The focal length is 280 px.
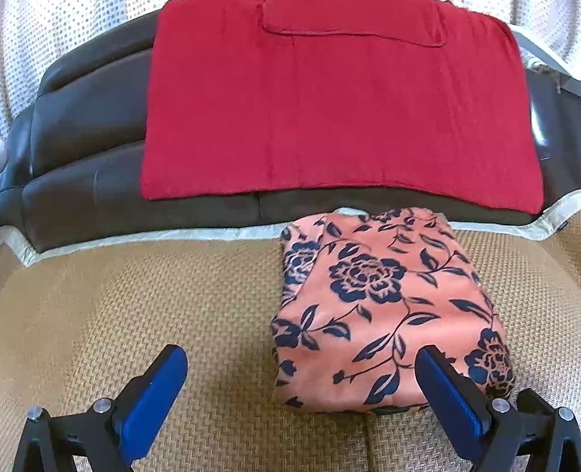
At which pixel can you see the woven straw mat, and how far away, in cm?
(122, 319), 32.6 cm

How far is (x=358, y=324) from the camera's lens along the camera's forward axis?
219mm

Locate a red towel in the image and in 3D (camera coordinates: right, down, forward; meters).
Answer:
(336, 96), at (0.086, -0.271, 0.473)

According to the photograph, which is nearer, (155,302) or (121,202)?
(155,302)

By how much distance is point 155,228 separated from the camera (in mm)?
498

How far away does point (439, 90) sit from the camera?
465mm

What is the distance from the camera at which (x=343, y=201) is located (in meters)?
0.50

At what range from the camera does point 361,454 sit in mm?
179

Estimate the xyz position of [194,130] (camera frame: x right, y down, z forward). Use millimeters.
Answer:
(-182, -204, 470)

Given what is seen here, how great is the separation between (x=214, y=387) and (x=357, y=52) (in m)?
0.62

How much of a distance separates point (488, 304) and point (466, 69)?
0.55 m

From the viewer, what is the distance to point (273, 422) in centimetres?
21.8

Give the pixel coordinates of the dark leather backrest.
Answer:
[77, 141]

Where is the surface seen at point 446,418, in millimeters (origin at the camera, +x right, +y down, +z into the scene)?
(58, 66, 72)

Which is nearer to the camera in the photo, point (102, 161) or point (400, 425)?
point (400, 425)

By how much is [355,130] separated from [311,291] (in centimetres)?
35.0

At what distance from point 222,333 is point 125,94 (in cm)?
53.8

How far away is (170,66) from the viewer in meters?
0.45

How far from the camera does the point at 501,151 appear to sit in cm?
47.5

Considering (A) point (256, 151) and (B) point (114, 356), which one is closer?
(B) point (114, 356)
